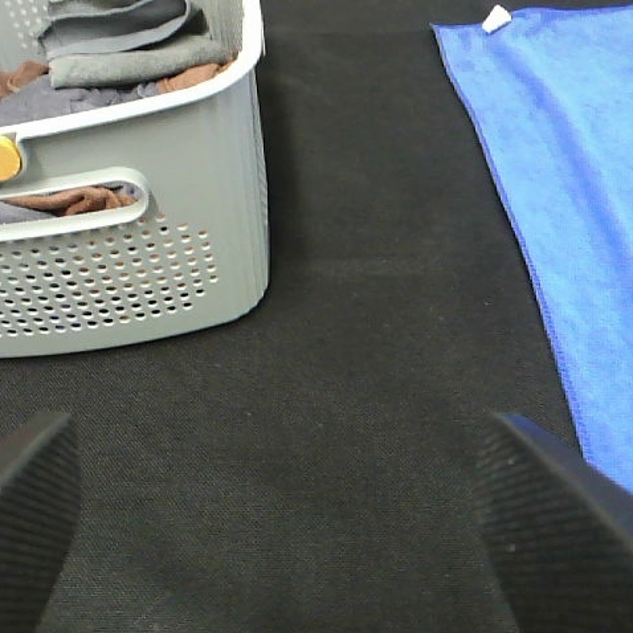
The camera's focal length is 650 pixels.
Where does the grey perforated basket @ column 90, row 284 sit, left or right, with respect to the gripper?
Answer:
left
What left-right shift would put the TCP in line with the towel @ column 607, row 225? Use centimetres. Roughly is fine.
Answer:
25 centimeters to the right
would 10 centimeters of forward travel leave the gripper short of the grey perforated basket @ column 90, row 284
Answer yes or no.
Answer:
yes
